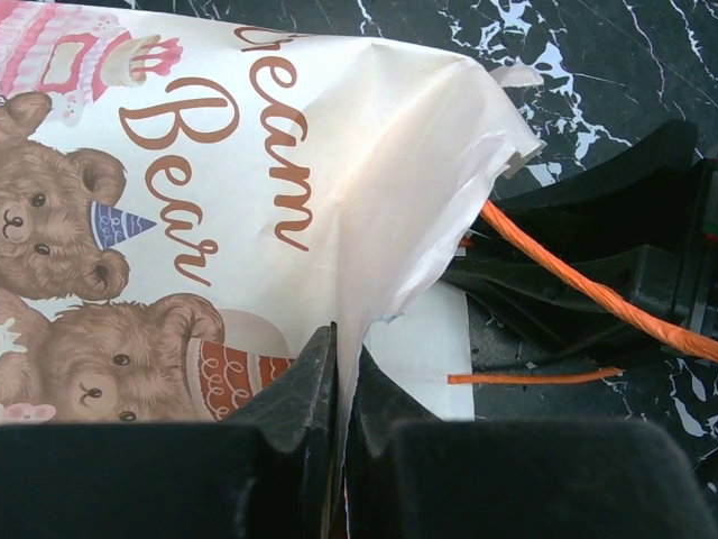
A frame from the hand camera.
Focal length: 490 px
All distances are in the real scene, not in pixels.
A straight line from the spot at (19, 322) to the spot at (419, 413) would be 5.0 inches long.
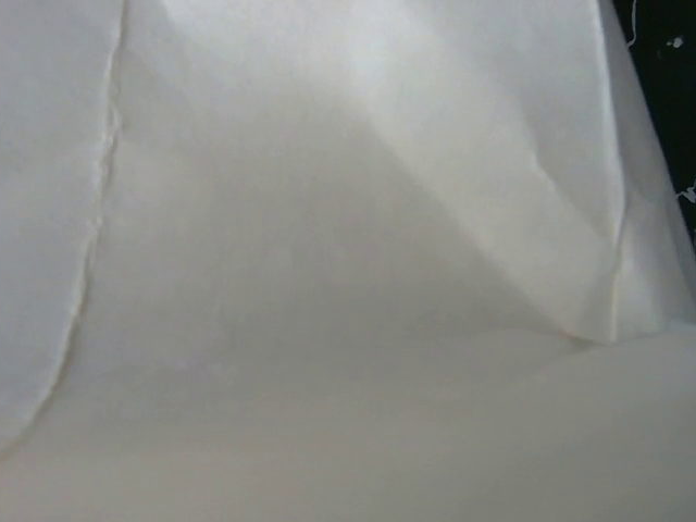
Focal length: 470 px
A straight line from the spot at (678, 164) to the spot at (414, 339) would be 3.9 inches long.
